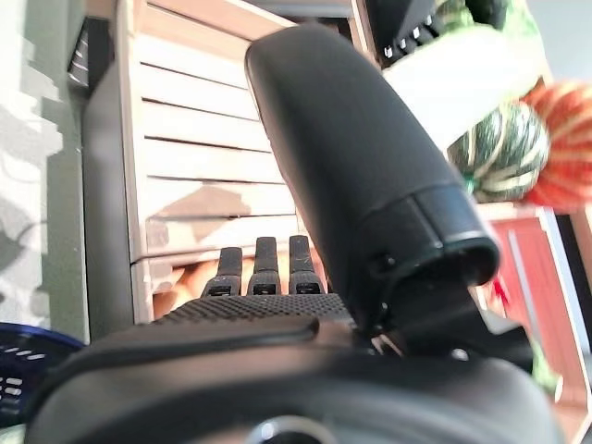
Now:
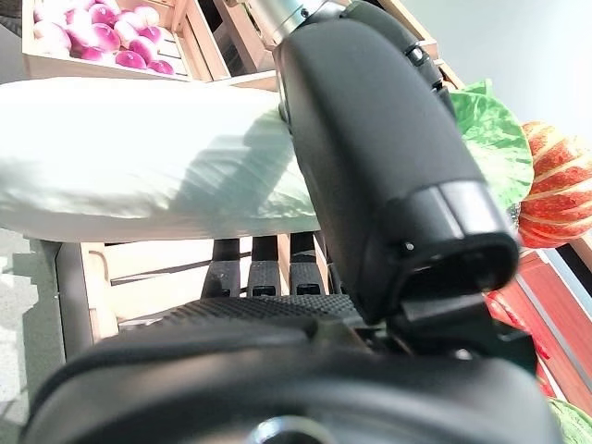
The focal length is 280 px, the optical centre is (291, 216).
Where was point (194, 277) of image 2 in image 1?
[220, 156]
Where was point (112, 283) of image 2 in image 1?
[146, 138]
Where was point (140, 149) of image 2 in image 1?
out of view
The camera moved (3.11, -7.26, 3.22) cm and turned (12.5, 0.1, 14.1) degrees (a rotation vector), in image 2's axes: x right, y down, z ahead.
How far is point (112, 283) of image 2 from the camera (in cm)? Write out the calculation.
Match in image 1: (146, 138)
Lens distortion: small
With the camera's turn undone = (146, 138) rotated by (-12.5, -0.1, -14.1) degrees = (142, 237)
Disparity in y = 237 - 283 = -46 px
Pixels from centre = 237 - 216 = 21 px
Depth = (focal length × move down - pixels from centre × move ahead) / disparity = (280 × (-7.26) - 21 × 3.22) / (-46) = (-2032.8 - 67.62) / (-46) = -2100.42 / (-46) = 45.7 cm
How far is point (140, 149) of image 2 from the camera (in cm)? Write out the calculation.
Match in image 1: out of view, so can't triangulate
Depth by eye ≈ 10.6 cm
